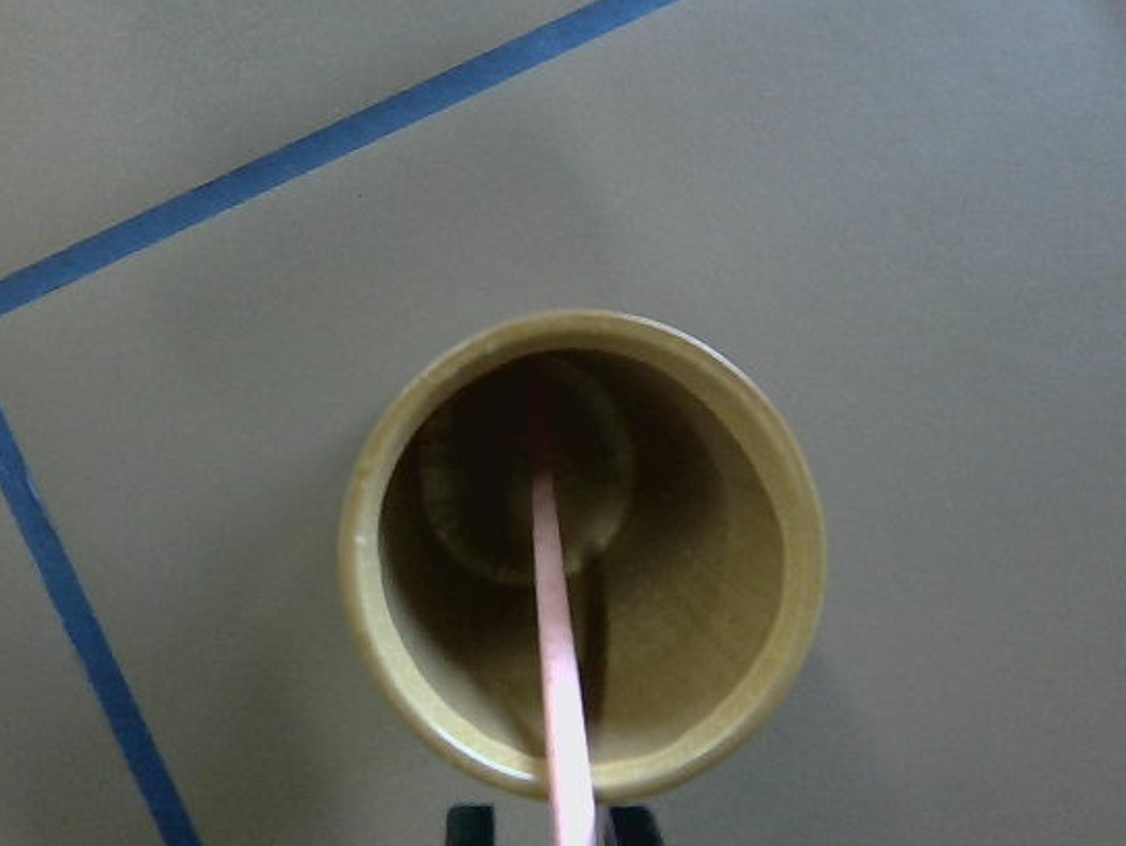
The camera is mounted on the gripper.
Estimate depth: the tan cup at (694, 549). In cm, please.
22.0 centimetres or so.
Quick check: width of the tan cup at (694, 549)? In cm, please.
Just about 8.2 centimetres.
